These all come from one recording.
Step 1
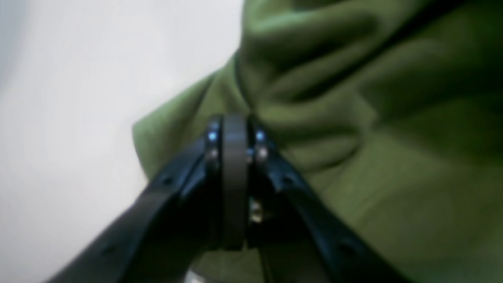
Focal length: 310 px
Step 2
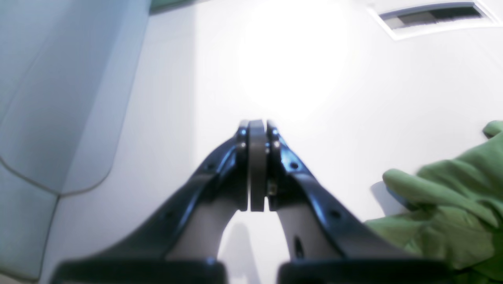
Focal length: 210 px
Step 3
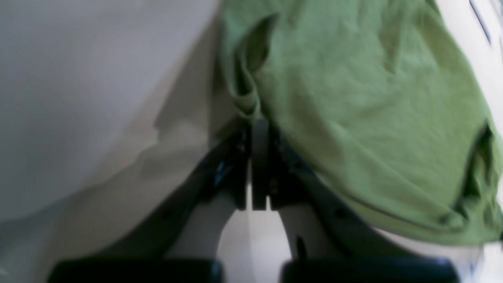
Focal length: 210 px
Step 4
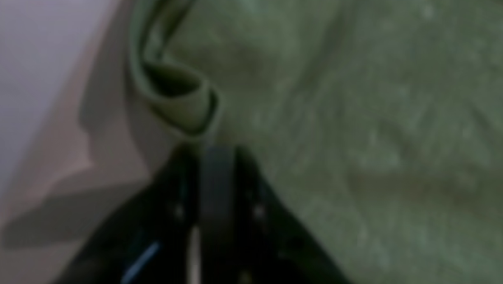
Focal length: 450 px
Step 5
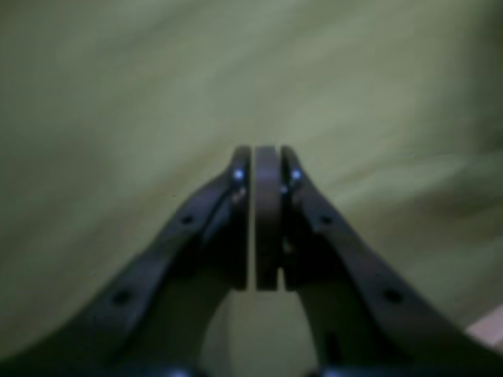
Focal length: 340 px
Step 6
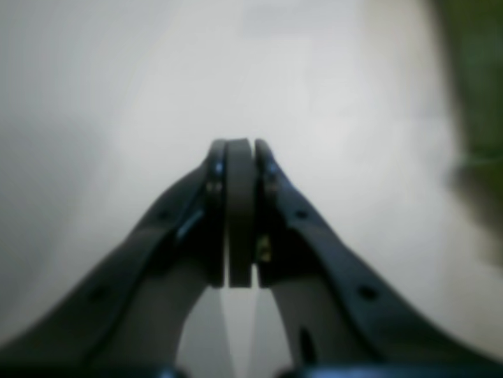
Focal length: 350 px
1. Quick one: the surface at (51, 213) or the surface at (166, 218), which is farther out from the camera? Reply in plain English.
The surface at (51, 213) is the more distant one.
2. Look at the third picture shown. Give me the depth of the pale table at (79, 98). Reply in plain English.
Approximately 0.104m.
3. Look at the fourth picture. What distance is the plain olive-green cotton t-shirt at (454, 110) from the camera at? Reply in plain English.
Looks like 0.164m.
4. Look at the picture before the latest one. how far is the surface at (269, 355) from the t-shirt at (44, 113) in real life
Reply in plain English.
0.149m
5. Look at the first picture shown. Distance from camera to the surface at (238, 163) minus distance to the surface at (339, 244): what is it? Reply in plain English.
0.030m more distance.
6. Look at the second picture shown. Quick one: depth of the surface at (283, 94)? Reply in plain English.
The depth is 0.293m.
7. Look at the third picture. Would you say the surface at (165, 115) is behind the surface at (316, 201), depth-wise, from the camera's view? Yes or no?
yes
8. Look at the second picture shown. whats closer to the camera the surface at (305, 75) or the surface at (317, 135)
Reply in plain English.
It looks like the surface at (317, 135) is nearer.
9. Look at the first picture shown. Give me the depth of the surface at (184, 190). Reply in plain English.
The depth is 0.082m.
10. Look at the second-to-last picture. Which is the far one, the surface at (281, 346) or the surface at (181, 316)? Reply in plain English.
Looks like the surface at (281, 346).
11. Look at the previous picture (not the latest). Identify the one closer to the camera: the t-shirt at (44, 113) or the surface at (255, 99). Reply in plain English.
The t-shirt at (44, 113) is nearer.
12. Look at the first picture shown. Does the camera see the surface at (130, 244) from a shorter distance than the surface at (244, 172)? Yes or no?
yes
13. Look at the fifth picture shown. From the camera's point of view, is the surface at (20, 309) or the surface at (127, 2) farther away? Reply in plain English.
The surface at (127, 2) is more distant.
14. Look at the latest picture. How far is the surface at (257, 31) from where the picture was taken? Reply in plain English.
Depth: 0.180m.
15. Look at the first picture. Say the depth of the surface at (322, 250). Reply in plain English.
Its depth is about 0.062m.
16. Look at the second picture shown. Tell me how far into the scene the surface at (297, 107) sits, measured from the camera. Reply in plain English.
It's roughly 0.276m from the lens.
